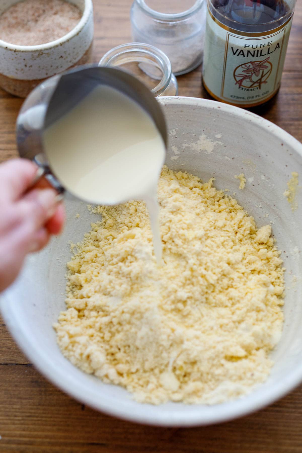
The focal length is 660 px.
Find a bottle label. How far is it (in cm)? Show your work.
Location: (243, 63)
Edge pixels: (203, 69), (285, 56)
Size in pixels = √((285 - 203)² + (69 - 56)²) = 83 px
Real size ≈ 6.6 cm
Depth = focal length × real size / size in pixels = 660 × 6.6 / 83 = 52.5 cm
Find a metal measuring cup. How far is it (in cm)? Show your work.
Location: (65, 101)
Edge pixels: (17, 135), (139, 81)
Size in pixels = √((139 - 17)² + (135 - 81)²) = 133 px
Real size ≈ 8.2 cm
Depth = focal length × real size / size in pixels = 660 × 8.2 / 133 = 40.7 cm
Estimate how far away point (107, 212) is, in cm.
51.4
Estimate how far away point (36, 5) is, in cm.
60.3
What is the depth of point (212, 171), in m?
0.521
